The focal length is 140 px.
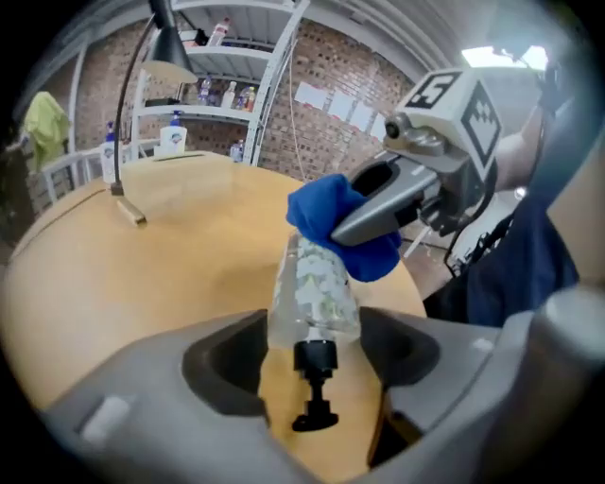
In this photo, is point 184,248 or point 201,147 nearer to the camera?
point 184,248

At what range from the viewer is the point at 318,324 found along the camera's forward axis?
88 millimetres

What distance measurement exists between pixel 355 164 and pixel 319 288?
1812 mm

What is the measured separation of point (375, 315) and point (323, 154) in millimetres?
1673

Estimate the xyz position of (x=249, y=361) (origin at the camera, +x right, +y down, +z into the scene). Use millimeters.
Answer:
(-38, 77, 69)

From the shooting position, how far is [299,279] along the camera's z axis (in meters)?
0.11

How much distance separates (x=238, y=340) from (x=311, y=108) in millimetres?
1710

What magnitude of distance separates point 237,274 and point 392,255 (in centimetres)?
17.9

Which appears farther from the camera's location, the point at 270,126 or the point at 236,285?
the point at 270,126

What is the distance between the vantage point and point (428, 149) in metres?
0.08

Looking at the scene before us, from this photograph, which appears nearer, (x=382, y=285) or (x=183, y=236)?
(x=183, y=236)

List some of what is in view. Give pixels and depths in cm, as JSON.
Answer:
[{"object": "soap dispenser", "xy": [312, 285], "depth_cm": 10.6}]

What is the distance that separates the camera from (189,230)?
0.595 feet

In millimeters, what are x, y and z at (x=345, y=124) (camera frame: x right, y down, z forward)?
(385, -1231, 1251)

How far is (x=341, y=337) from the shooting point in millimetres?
93

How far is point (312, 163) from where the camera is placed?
1468 mm

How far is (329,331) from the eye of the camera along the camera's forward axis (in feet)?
0.29

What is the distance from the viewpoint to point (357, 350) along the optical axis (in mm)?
124
